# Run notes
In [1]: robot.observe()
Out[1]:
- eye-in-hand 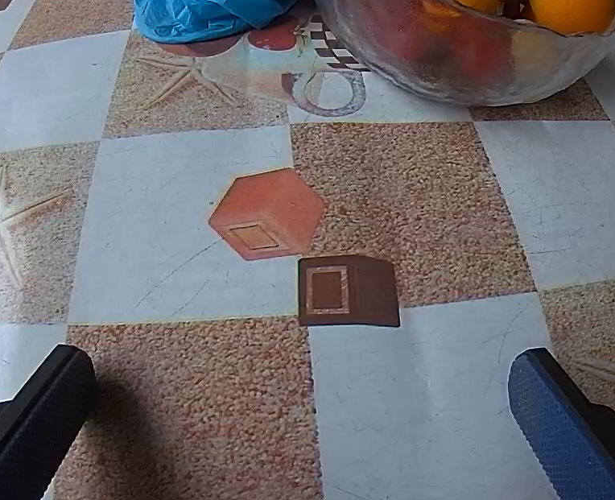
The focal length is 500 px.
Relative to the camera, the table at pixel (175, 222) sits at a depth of 0.14 meters.
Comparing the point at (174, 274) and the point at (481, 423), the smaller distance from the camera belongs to the point at (481, 423).
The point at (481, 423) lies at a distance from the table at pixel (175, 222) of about 0.10 meters.
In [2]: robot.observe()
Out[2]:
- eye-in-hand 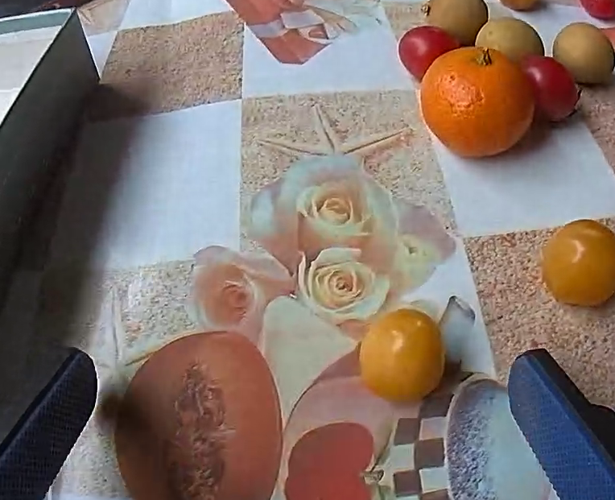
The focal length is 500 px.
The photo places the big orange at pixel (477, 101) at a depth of 0.14 meters.
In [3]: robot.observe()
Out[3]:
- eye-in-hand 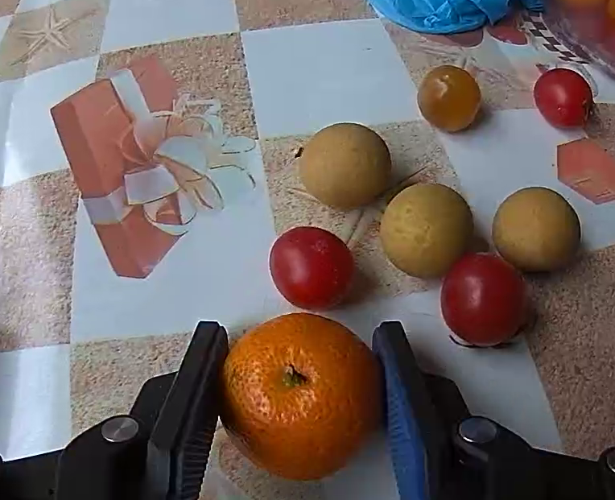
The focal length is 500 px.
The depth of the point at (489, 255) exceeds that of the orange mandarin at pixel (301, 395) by 0.03 meters.
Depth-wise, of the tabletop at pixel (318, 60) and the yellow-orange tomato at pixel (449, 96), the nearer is the yellow-orange tomato.
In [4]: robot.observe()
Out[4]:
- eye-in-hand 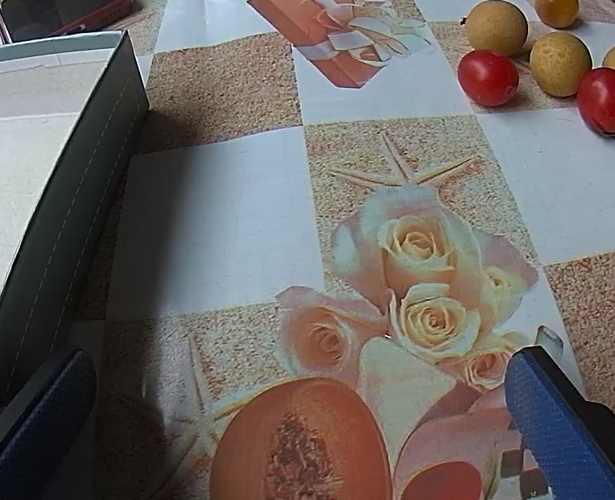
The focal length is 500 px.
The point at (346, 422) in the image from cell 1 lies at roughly 0.11 meters from the camera.
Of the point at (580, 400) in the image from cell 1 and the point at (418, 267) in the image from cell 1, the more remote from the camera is the point at (418, 267) in the image from cell 1.
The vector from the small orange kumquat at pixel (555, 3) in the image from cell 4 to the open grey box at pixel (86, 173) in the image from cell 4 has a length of 0.21 meters.
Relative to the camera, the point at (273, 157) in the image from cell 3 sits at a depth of 0.17 meters.
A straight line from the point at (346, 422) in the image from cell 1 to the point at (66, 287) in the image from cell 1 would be 0.08 meters long.
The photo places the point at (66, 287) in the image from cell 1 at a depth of 0.13 meters.
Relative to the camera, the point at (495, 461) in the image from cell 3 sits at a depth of 0.07 meters.
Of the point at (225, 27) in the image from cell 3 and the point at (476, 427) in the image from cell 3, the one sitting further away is the point at (225, 27) in the image from cell 3.
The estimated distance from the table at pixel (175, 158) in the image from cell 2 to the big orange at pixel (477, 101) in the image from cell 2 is 0.10 meters.
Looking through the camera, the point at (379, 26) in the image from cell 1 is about 0.14 meters away.
